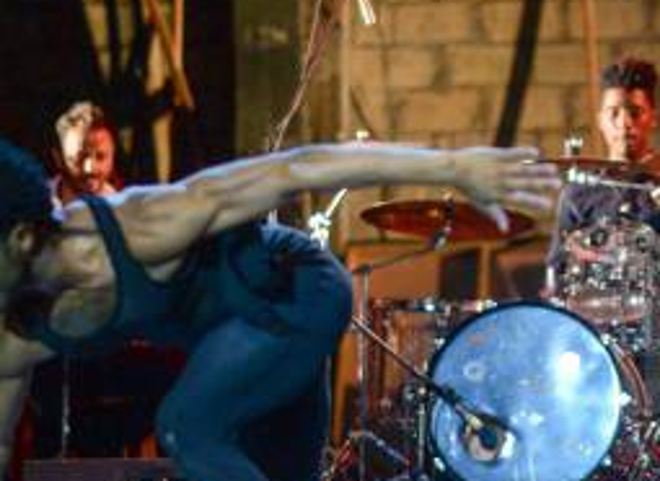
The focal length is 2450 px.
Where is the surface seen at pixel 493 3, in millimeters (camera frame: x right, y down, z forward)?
(800, -1164, 11984)

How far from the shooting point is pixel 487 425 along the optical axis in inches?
344

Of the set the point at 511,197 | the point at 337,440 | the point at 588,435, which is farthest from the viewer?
the point at 337,440

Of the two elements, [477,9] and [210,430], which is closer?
[210,430]

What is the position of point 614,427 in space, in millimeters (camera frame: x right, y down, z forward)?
(1008, 666, 8655)

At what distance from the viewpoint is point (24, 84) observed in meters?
12.4

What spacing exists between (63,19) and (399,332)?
371 centimetres

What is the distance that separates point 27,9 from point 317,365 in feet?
24.4

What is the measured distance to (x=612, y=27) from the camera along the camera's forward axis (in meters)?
11.8

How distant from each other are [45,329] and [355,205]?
21.8 ft

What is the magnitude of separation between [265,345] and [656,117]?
21.8ft

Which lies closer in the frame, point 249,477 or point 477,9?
point 249,477

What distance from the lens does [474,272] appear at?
38.0 feet

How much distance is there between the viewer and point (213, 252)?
530 centimetres

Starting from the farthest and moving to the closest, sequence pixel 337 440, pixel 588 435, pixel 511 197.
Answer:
pixel 337 440 → pixel 588 435 → pixel 511 197

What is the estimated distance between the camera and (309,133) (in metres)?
11.4

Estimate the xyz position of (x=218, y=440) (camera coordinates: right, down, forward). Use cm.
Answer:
(-23, 42, 521)

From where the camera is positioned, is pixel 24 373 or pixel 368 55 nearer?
pixel 24 373

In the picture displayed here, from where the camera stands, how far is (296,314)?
529cm

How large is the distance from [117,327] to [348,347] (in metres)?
5.99

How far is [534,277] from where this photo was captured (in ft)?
37.9

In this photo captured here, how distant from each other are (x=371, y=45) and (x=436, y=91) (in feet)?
1.29

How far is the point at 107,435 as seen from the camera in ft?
32.7
